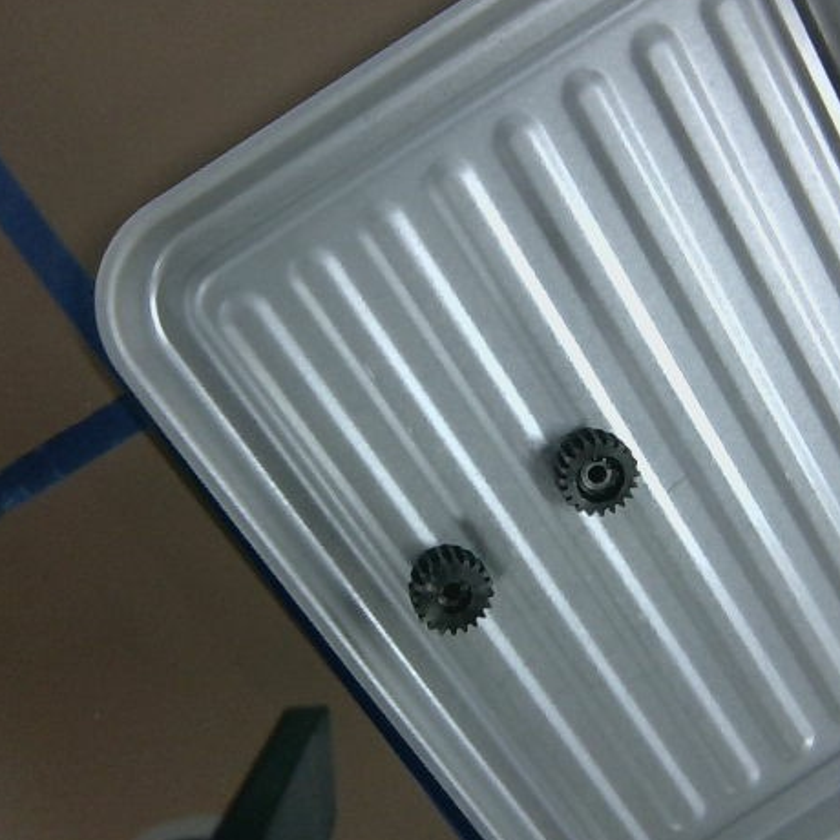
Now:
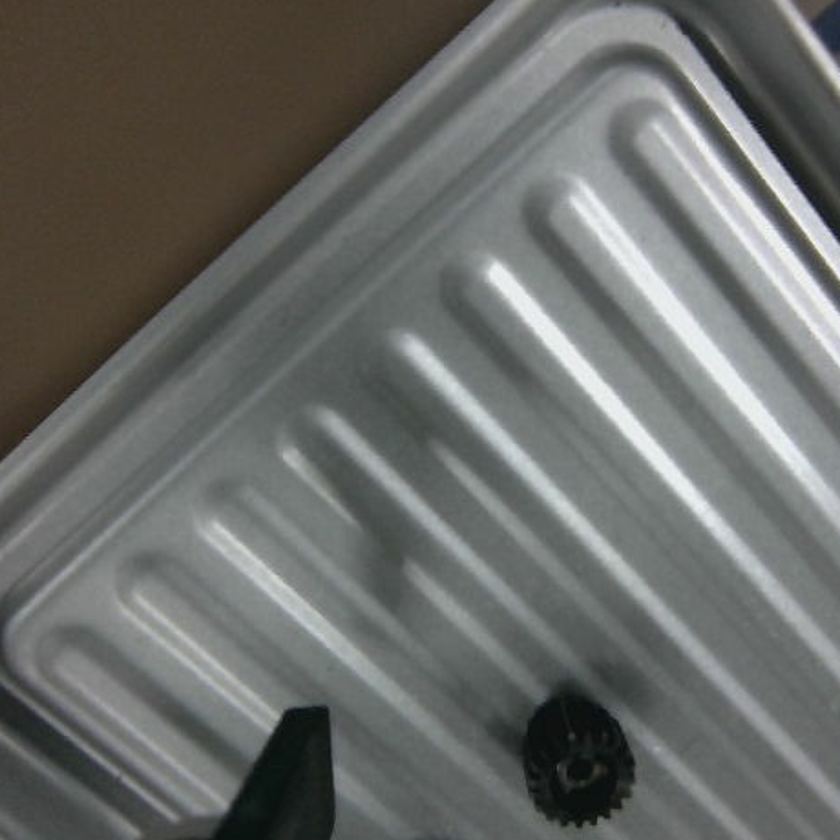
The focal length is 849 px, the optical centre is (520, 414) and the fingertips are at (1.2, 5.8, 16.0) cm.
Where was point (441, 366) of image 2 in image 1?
[552, 146]
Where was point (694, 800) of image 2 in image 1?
[672, 529]
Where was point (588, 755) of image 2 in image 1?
[605, 461]
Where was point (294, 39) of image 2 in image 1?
out of view
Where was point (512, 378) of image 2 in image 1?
[600, 169]
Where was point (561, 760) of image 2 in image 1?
[586, 462]
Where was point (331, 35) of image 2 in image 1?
out of view
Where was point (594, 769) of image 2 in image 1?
[607, 475]
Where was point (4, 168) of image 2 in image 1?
out of view
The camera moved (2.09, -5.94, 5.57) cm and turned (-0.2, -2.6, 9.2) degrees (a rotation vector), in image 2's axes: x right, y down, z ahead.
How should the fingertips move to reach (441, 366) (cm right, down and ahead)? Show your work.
In image 1: (552, 146)
Lens distortion: small
With the camera's turn undone = (552, 146) rotated by (0.2, 2.6, -9.2) degrees = (547, 138)
Disparity in y = 138 - 366 = -228 px
Pixels from centre = 138 - 414 = -276 px
Depth = (focal length * move down - pixels from centre * move ahead) / disparity = (849 * (-5.94) - (-276) * 5.57) / (-228) = (-5043.06 - (-1537.32)) / (-228) = -3505.74 / (-228) = 15.4 cm
Right of the camera = (x - centre x) * depth / focal length = (441 - 520) * 15.4 / 849 = -1.4 cm
Down from the camera = (y - centre y) * depth / focal length = (366 - 414) * 15.4 / 849 = -0.9 cm
From the fingertips = (right, down, depth) - fingertips = (-1.4, -0.9, 15.4) - (1.2, 5.8, 16.0) = (-2.6, -6.7, -0.6) cm
Between the fingers? no
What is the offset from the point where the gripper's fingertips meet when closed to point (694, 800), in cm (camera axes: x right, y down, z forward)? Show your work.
In image 1: (672, 529)
Lens distortion: small
With the camera's turn undone = (672, 529) rotated by (0.2, 2.6, -9.2) degrees = (728, 498)
Disparity in y = 498 - 800 = -302 px
Pixels from centre = 498 - 414 = 84 px
Depth = (focal length * move down - pixels from centre * move ahead) / disparity = (849 * (-5.94) - 84 * 5.57) / (-302) = (-5043.06 - 467.88) / (-302) = -5510.94 / (-302) = 18.2 cm
Right of the camera = (x - centre x) * depth / focal length = (694 - 520) * 18.2 / 849 = 3.7 cm
Down from the camera = (y - centre y) * depth / focal length = (800 - 414) * 18.2 / 849 = 8.3 cm
From the fingertips = (right, down, depth) - fingertips = (3.7, 8.3, 18.2) - (1.2, 5.8, 16.0) = (2.5, 2.5, 2.2) cm
Between the fingers? no
